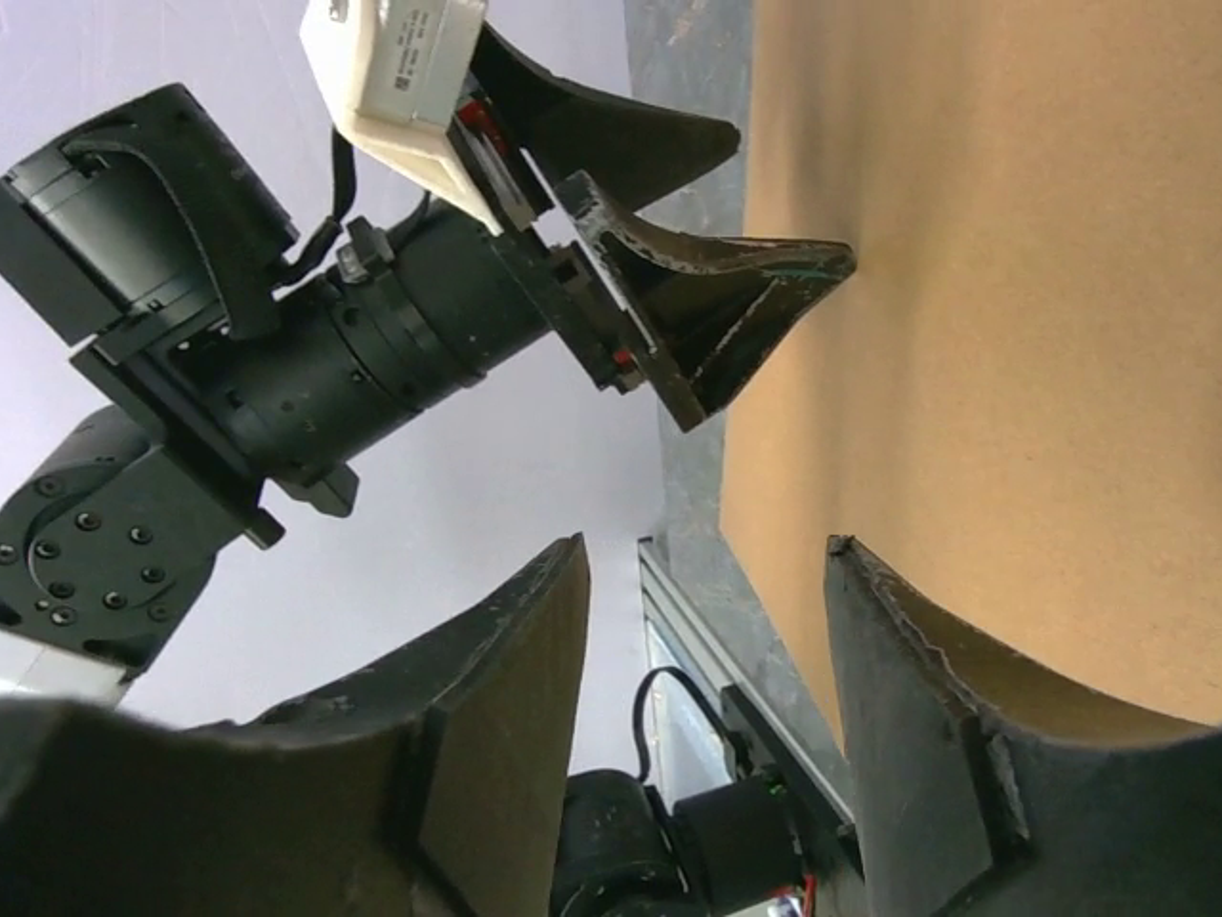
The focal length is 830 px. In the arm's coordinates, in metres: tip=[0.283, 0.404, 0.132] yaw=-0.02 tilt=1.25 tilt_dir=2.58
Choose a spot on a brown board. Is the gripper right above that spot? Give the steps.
Brown board: at (1175, 199)
Going straight down, the gripper lands at: (1191, 466)
Gap right in the image ≈ -0.016 m
Gap up in the image ≈ 0.058 m
Image right, in the arm's axes = (cos(yaw), sin(yaw)) = (cos(-0.02), sin(-0.02)) = (1.000, -0.020)
Image up, in the arm's axes = (-sin(yaw), cos(yaw)) = (0.020, 1.000)
Move = gap right × image right + gap up × image up = -0.016 × (1.000, -0.020) + 0.058 × (0.020, 1.000) = (-0.015, 0.058) m
New position = tip + move = (0.283, 0.404) + (-0.015, 0.058) = (0.268, 0.462) m
Length of the move = √((-0.015)² + 0.058²) = 0.060 m
Lined up (within 0.02 m)? 0.060 ≥ 0.02, so no
